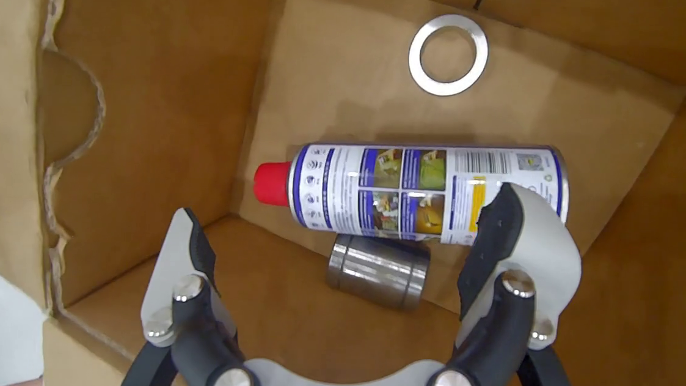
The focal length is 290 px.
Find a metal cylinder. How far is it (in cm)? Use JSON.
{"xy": [382, 270], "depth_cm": 20.8}
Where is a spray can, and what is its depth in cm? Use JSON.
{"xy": [361, 189], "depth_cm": 17.6}
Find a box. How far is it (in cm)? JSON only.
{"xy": [209, 28], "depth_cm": 17.4}
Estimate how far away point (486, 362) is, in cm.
6.1
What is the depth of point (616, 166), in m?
0.192
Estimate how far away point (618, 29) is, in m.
0.135
